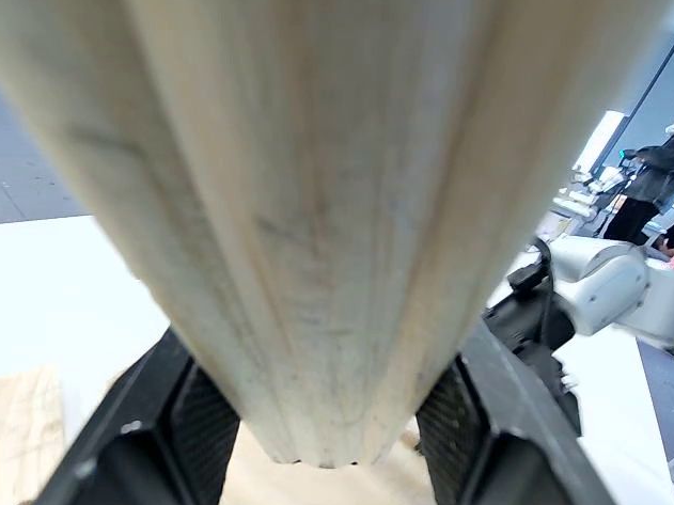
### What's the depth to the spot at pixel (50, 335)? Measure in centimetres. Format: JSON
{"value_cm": 26.4}

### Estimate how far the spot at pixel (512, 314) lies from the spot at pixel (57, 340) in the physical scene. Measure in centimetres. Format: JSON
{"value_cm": 36.5}

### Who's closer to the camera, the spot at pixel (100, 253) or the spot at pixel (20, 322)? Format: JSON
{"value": "spot at pixel (20, 322)"}

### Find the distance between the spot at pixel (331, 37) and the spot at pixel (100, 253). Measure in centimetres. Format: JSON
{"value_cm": 43.4}

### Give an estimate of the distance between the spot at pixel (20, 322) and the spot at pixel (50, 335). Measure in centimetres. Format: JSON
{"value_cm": 2.8}

